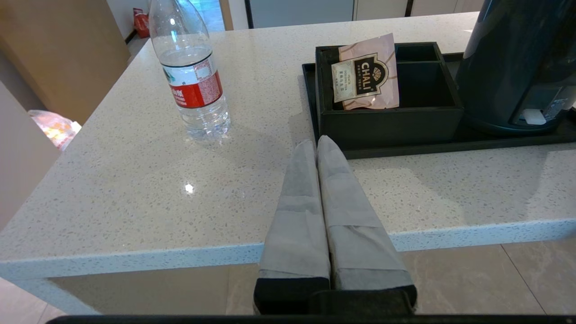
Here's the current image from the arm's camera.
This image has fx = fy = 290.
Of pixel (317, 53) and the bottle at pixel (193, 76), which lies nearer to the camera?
the bottle at pixel (193, 76)
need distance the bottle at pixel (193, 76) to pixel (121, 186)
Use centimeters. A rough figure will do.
16 centimeters
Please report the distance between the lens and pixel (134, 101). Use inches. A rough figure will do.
20 inches
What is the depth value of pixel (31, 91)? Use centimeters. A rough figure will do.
158 centimeters
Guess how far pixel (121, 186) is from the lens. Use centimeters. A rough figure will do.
36 centimeters
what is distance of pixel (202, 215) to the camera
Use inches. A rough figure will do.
13 inches
